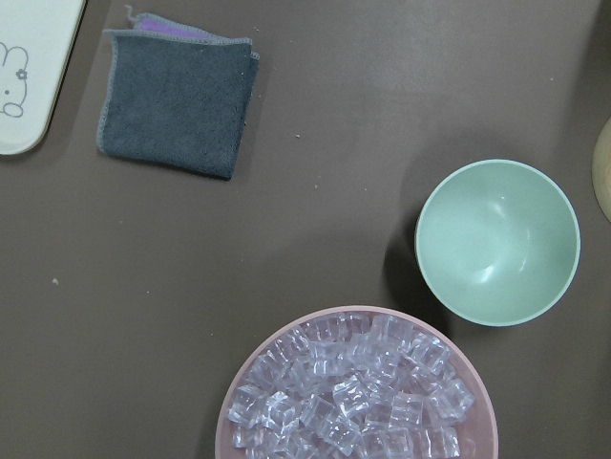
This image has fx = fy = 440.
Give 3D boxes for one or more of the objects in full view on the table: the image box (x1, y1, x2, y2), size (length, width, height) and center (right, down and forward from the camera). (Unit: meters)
1. mint green bowl: [415, 160, 580, 326], [0.131, 0.129, 0.053], [0.157, 0.012, 0.385] m

